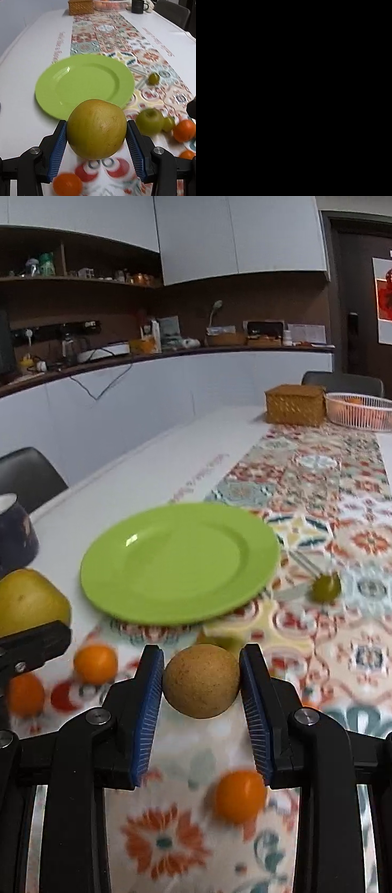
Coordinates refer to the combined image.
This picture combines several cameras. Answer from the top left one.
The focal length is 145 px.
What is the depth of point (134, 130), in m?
0.101
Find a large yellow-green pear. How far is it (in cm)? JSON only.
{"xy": [96, 128], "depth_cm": 9.5}
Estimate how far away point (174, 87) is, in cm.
31.8
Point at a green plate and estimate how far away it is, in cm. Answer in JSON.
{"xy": [84, 82], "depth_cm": 33.2}
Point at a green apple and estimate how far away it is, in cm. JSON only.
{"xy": [149, 120], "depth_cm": 20.5}
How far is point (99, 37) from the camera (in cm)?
53.5
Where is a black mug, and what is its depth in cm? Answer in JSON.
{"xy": [137, 6], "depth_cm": 80.8}
